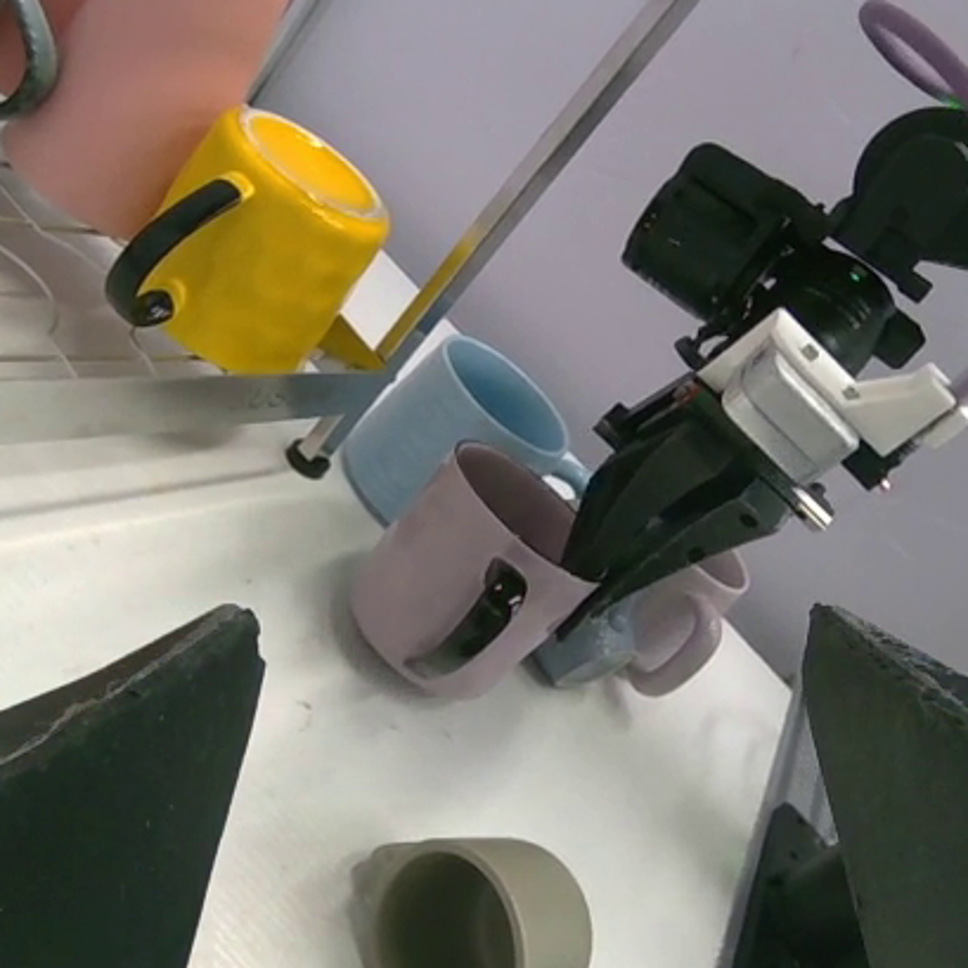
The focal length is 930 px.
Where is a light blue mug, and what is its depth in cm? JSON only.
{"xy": [408, 420], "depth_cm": 49.1}
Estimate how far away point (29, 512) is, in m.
0.342
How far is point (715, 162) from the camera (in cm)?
41.4
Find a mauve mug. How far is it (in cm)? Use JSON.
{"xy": [661, 633], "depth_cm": 52.9}
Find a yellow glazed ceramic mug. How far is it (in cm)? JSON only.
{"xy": [266, 230], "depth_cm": 36.8}
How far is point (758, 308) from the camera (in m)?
0.412
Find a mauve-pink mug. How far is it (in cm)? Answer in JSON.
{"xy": [166, 41], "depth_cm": 37.6}
